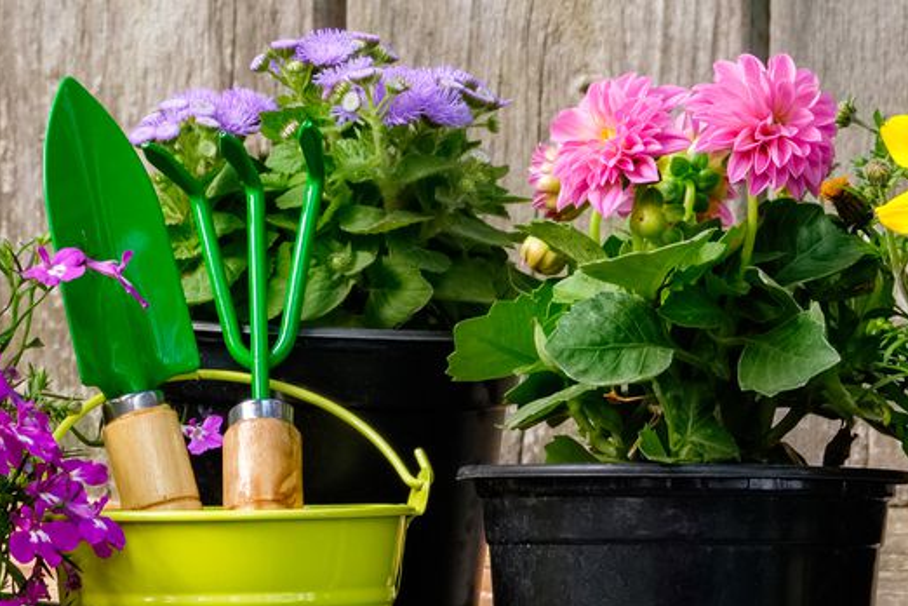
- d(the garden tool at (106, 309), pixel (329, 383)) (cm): 9.5
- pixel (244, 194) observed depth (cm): 97.3
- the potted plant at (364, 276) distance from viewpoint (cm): 97.1
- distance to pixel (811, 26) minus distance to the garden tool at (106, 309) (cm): 24.1
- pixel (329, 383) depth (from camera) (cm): 94.3
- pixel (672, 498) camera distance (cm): 85.6
